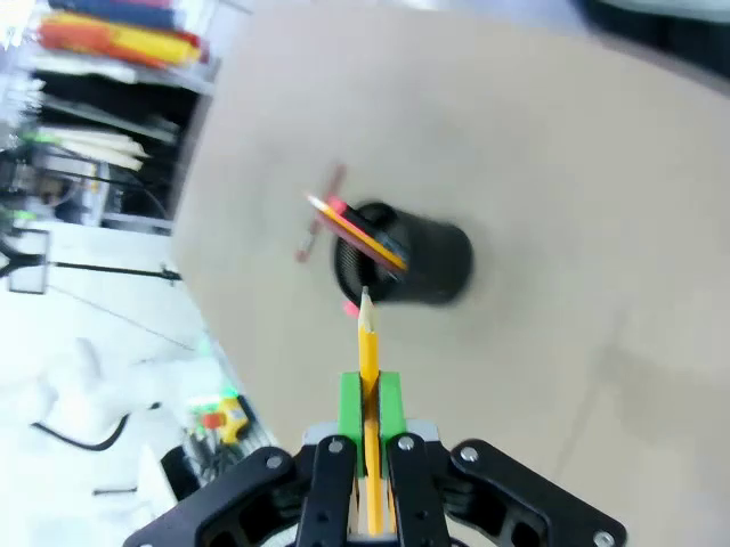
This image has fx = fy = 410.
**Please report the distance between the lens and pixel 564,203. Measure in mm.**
312 mm.

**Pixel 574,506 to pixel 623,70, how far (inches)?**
13.4 in.

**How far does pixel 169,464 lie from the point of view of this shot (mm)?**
1172 mm.

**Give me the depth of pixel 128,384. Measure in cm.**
80.3 cm.

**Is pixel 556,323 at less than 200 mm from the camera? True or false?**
False.

